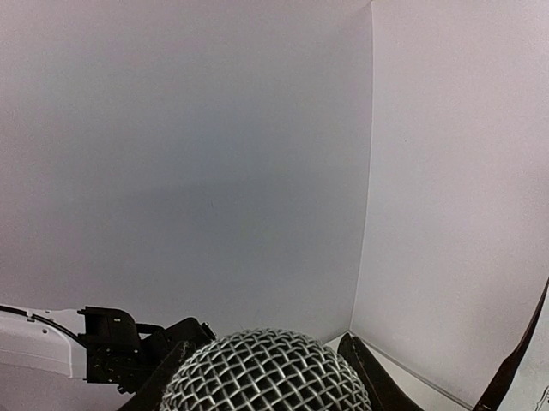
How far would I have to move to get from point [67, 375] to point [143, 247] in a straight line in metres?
approximately 0.254 m
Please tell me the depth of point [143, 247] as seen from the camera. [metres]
approximately 0.449 m
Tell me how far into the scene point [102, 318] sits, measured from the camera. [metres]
approximately 0.270 m
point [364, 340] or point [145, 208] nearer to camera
point [145, 208]
